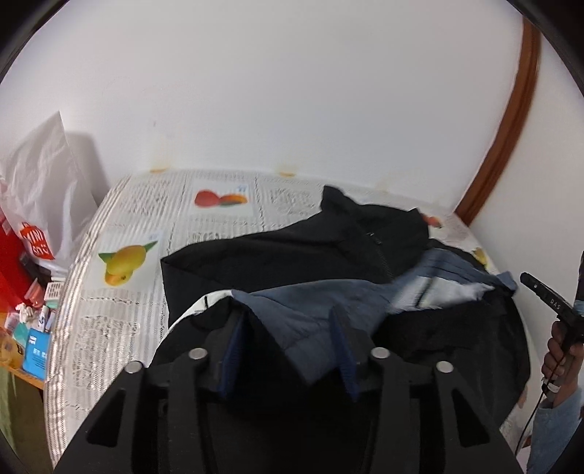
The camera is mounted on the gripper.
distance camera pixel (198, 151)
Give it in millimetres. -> ~344 mm
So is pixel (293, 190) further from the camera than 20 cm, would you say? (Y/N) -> Y
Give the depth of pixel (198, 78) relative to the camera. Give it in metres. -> ~0.251 m
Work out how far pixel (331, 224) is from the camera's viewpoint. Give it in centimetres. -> ~28.8 cm
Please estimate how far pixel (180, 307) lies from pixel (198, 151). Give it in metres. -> ~0.287 m
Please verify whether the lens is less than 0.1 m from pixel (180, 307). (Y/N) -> N
